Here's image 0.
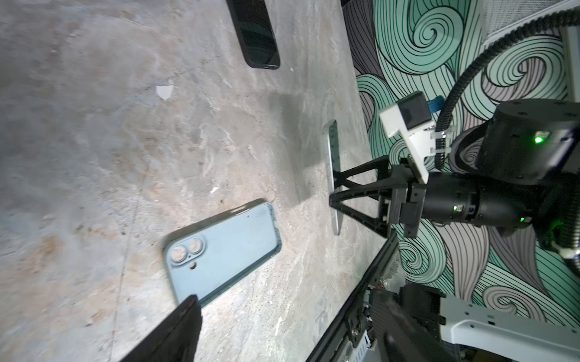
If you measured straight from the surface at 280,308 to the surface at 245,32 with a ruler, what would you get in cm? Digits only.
38.8

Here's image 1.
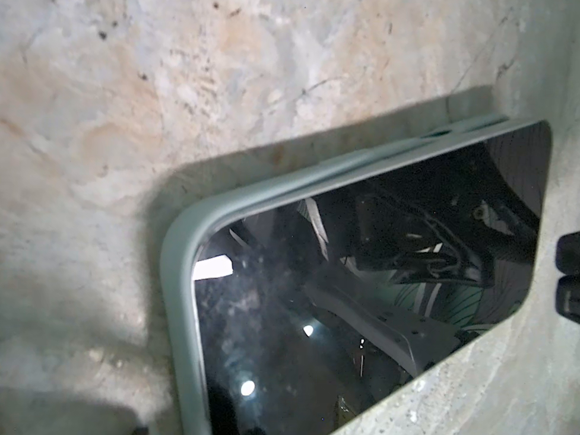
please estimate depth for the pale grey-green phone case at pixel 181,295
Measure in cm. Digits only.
7.9

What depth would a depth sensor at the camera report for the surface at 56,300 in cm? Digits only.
7.1

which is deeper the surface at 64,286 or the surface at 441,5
surface at 441,5

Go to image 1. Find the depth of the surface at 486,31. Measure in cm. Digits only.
16.8

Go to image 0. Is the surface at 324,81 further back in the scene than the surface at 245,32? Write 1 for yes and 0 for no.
1

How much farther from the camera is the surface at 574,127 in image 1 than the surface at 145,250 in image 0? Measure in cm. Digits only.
5.0

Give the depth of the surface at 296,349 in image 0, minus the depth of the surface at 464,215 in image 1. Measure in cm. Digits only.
17.4

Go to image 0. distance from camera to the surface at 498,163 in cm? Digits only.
20.3

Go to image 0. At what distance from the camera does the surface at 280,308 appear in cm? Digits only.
30.2

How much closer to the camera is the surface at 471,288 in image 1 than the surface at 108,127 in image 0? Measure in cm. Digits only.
3.0

